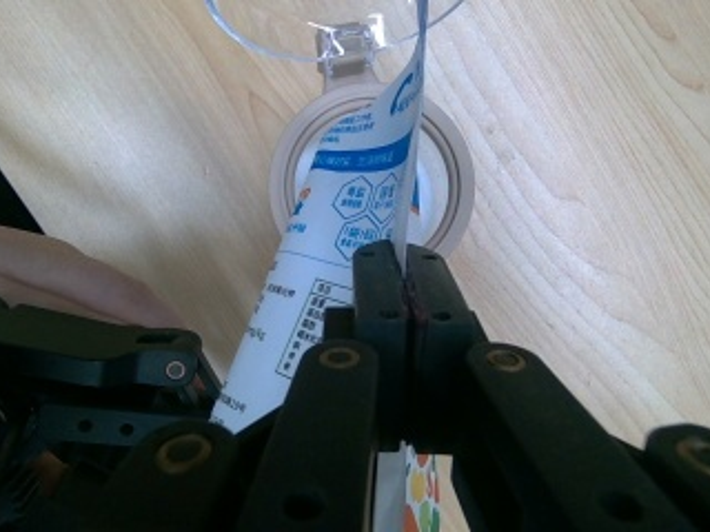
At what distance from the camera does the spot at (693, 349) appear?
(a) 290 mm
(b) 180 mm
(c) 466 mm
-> (a)
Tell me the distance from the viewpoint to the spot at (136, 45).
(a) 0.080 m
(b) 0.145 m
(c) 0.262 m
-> (c)
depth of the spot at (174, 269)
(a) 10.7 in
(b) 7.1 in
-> (a)
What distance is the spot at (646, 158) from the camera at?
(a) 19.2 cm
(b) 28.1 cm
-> (b)
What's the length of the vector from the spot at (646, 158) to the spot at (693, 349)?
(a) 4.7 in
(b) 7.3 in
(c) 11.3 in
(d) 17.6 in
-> (a)
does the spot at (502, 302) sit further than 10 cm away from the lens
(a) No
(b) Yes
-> (b)
